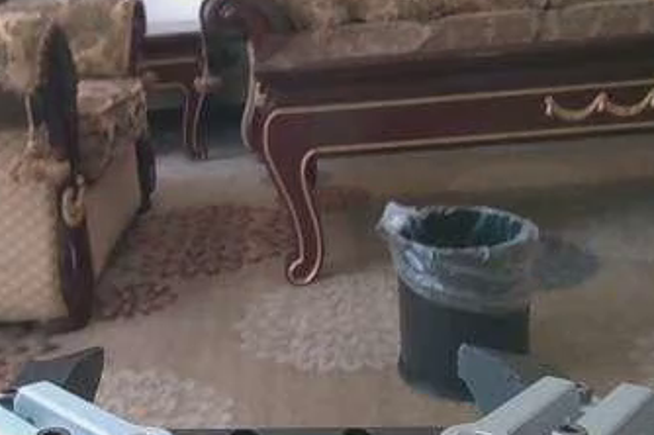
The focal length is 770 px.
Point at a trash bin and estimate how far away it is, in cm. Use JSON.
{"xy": [465, 261], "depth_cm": 117.8}
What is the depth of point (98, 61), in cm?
220.2
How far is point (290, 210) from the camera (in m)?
1.710
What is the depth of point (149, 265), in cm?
198.5
